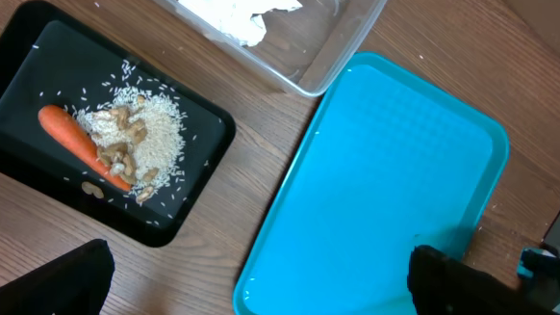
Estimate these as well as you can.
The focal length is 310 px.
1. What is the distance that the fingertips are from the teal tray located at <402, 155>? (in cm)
41.8 cm
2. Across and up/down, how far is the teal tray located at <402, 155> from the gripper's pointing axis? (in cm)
Right 20.5 cm; down 14.1 cm
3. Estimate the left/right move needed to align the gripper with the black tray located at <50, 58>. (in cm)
Left 25.4 cm
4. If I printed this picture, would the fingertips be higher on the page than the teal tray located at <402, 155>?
No
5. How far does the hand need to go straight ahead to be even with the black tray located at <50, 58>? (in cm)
30.7 cm
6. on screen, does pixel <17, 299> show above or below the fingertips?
Below
